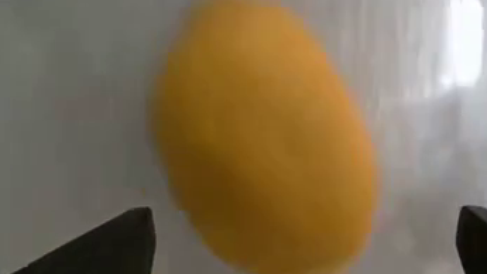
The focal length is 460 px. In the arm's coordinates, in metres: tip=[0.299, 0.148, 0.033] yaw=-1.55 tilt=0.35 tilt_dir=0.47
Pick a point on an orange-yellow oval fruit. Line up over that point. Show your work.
Orange-yellow oval fruit: pixel (266, 136)
Going straight down, the gripper lands at: (313, 199)
Error right in the picture ≈ -0.016 m
Error up in the picture ≈ 0.021 m
Picture right, in the arm's axes = (cos(yaw), sin(yaw)) = (cos(-1.55), sin(-1.55)) = (0.021, -1.000)
Picture up, in the arm's axes = (-sin(yaw), cos(yaw)) = (1.000, 0.021)
Move = error right × picture right + error up × picture up = -0.016 × (0.021, -1.000) + 0.021 × (1.000, 0.021) = (0.021, 0.016) m
Target = tip + move = (0.299, 0.148) + (0.021, 0.016) = (0.320, 0.164) m
Distance to move = √(0.021² + 0.016²) = 0.026 m
Lined up before the move (within 0.02 m)? 0.026 ≥ 0.02, so no
